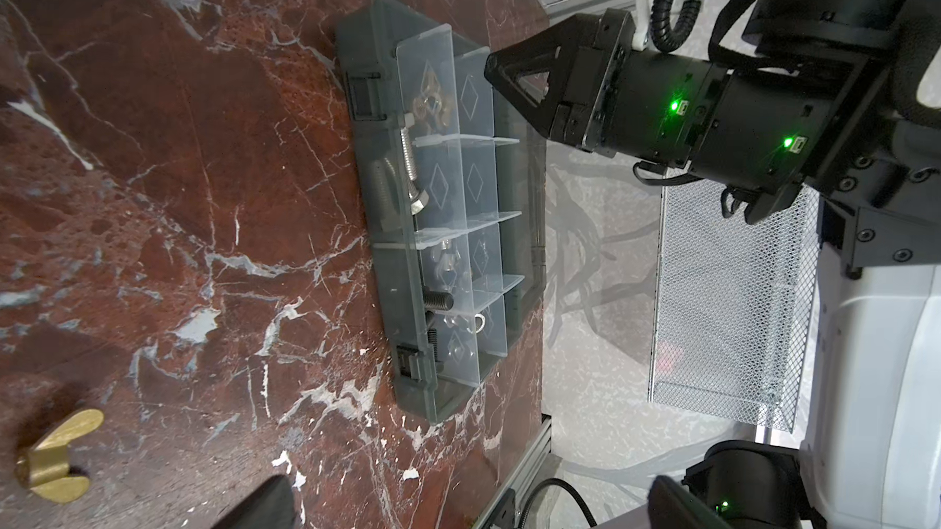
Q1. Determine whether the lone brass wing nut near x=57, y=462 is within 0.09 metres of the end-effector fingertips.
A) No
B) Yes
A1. A

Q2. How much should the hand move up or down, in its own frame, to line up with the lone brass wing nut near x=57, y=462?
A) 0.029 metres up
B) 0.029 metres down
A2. B

